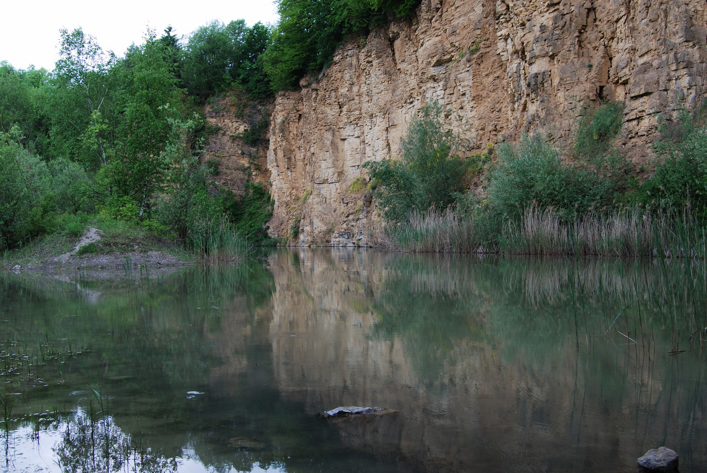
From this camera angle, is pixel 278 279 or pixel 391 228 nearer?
pixel 278 279

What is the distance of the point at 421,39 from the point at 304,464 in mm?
24332

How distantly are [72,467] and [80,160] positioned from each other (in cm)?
2020

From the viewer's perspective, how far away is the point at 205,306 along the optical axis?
18.4 feet

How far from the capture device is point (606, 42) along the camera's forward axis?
633 inches

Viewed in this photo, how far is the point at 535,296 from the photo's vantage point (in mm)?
5855

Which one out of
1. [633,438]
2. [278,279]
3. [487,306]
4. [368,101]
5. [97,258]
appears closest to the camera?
[633,438]

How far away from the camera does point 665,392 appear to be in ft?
8.72

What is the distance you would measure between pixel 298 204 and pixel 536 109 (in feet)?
63.8

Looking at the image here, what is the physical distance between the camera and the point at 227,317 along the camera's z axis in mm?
4976

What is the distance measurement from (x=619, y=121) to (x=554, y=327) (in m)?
12.8

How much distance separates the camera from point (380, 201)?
21406 millimetres

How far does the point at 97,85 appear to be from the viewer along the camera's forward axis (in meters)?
21.8

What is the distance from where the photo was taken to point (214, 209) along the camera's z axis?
47.0 feet

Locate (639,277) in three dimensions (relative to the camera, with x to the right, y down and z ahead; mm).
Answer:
(3489, 505, 6582)

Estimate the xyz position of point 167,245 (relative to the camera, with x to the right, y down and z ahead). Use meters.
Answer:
(-4.88, 0.23, 13.41)

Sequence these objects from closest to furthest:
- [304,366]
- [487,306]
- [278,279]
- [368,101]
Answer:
[304,366]
[487,306]
[278,279]
[368,101]

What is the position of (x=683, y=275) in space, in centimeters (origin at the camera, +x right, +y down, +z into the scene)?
(329, 39, 542)

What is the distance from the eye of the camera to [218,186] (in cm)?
3695

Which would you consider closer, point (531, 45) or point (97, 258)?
point (97, 258)

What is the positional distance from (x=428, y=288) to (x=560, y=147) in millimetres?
10793

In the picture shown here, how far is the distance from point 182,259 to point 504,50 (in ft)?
46.8

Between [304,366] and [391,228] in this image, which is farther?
[391,228]
